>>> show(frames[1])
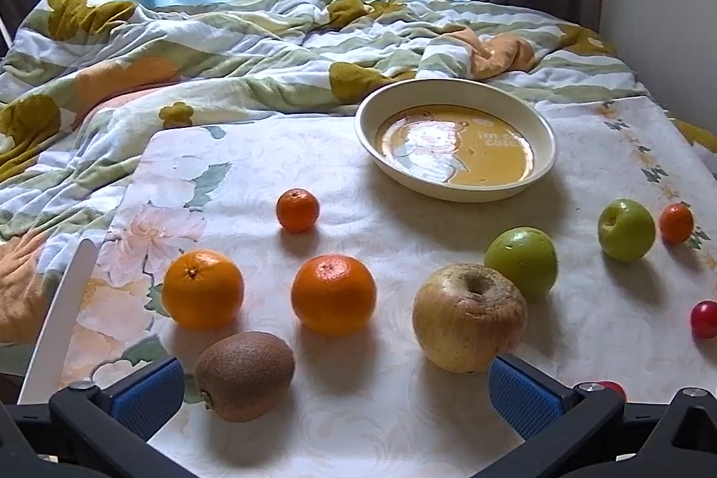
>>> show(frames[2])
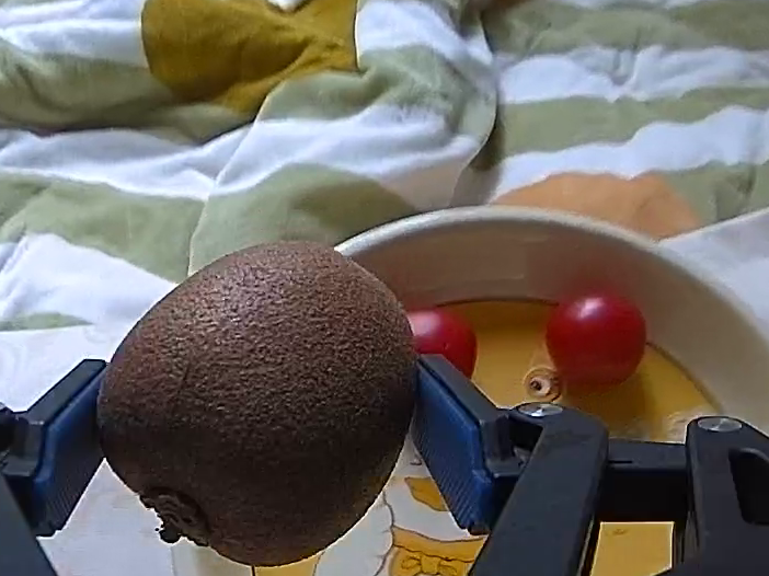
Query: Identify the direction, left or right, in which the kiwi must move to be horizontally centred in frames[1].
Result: right
